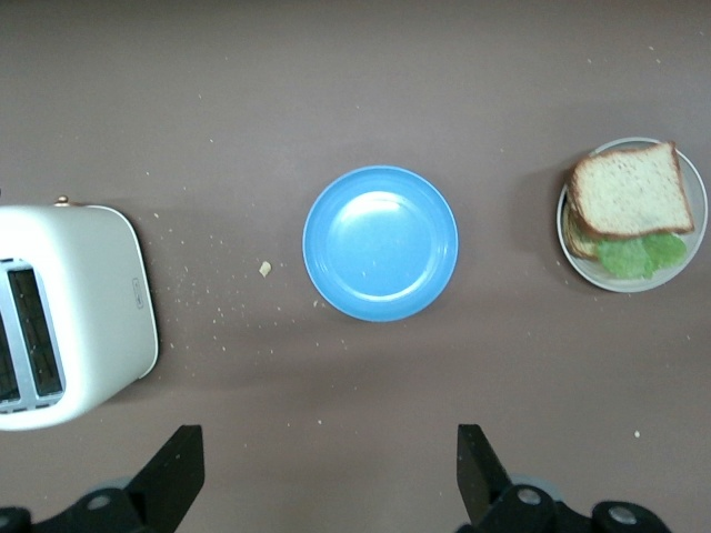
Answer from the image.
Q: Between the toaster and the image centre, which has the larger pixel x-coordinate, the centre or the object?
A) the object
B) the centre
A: B
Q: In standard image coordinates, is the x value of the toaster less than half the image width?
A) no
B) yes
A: B
